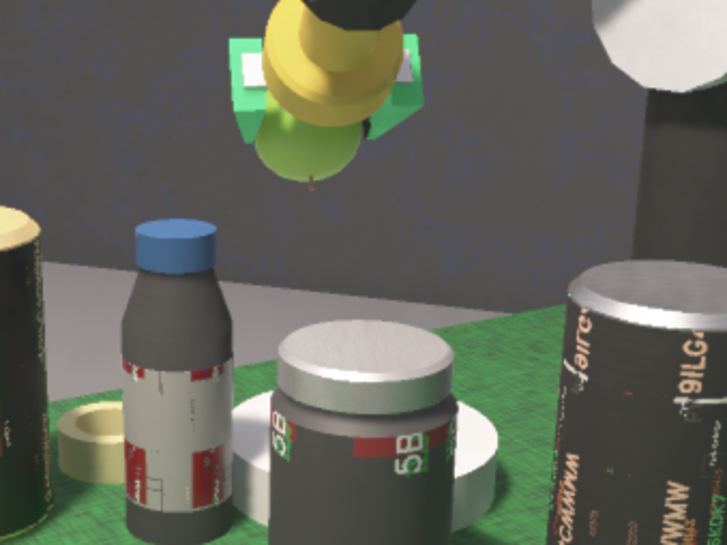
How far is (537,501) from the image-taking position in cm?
54.7

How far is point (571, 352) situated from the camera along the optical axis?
46.4cm

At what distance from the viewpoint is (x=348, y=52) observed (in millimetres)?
745

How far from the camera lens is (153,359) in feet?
1.552

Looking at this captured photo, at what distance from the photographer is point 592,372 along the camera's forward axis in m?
0.453

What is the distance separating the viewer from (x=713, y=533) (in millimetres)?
454

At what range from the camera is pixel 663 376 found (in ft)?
1.436

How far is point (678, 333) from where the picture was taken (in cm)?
43.3

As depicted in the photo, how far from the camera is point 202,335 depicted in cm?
47.4
